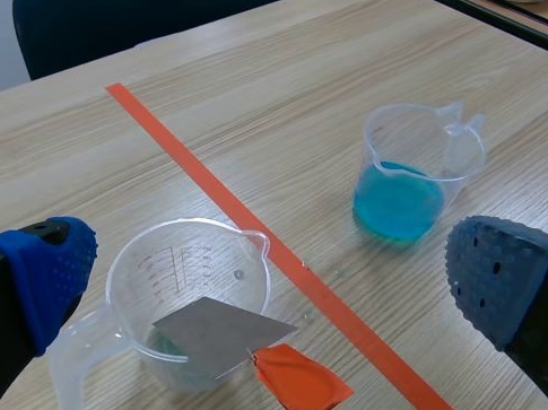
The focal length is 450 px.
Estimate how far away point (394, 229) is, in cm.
38.0
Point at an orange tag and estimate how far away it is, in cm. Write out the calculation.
Location: (306, 389)
Opposite edges: (278, 398), (315, 361)
Apparent span = √((315 - 278)² + (398 - 361)²) = 52 px
Actual span ≈ 1.8 cm
Distance from the camera = focal length · actual span / apparent span = 450 · 1.8 / 52 = 15.6 cm
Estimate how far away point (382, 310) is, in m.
0.345
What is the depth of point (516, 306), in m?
0.087
